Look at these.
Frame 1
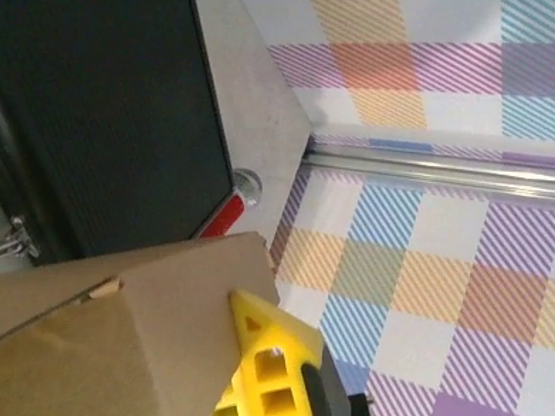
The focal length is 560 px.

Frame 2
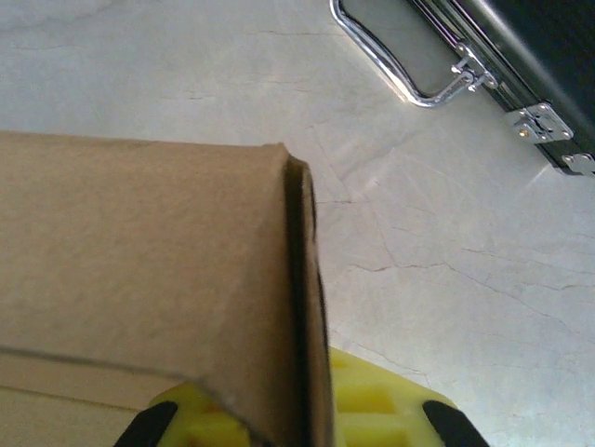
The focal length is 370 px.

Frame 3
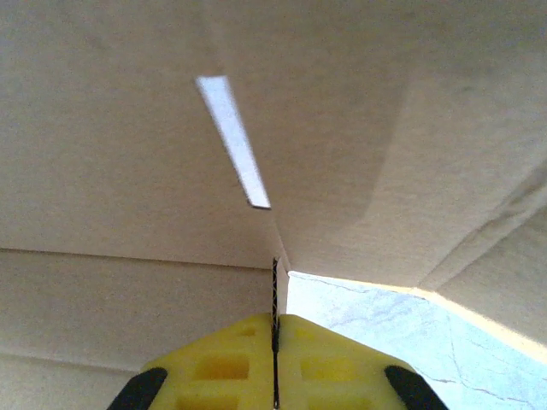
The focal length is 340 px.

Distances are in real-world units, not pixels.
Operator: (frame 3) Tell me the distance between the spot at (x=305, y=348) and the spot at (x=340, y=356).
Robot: 0.7 cm
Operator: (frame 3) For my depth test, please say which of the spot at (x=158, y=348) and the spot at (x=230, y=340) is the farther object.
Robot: The spot at (x=158, y=348)
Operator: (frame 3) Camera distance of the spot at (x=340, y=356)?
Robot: 7.0 cm
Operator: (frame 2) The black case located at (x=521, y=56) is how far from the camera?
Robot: 19.0 cm
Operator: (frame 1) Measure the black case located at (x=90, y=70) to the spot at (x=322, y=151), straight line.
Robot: 56.6 cm
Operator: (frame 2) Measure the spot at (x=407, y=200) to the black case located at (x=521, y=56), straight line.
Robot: 10.4 cm
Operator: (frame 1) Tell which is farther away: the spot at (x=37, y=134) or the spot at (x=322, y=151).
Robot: The spot at (x=322, y=151)
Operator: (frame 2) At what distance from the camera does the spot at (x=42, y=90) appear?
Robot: 24.4 cm
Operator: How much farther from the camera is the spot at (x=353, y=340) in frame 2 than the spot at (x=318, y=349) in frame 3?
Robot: 19.7 cm
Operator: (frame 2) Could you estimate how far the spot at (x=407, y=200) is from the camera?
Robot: 25.6 cm
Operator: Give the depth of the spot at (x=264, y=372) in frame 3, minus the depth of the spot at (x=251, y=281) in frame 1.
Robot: -15.8 cm
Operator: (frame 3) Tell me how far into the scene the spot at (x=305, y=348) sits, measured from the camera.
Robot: 7.2 cm
